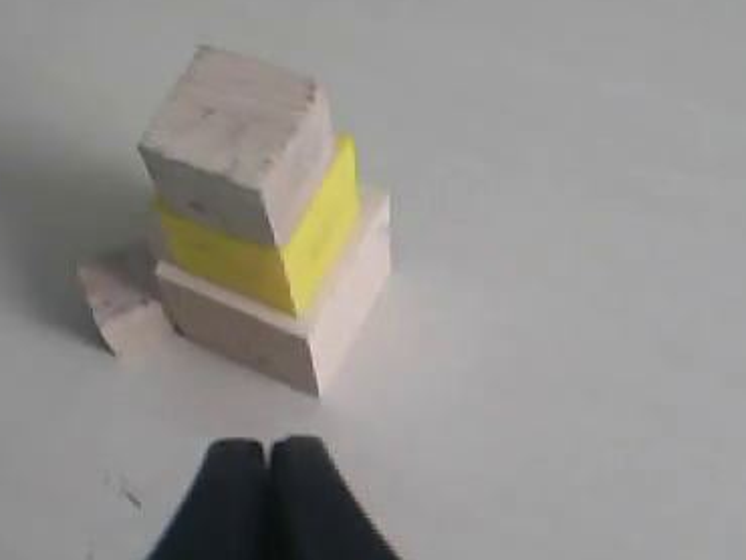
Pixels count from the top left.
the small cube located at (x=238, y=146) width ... 6.3 cm.
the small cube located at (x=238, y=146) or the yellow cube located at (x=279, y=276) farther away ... The yellow cube.
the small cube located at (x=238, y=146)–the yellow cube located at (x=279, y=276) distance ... 7.4 cm.
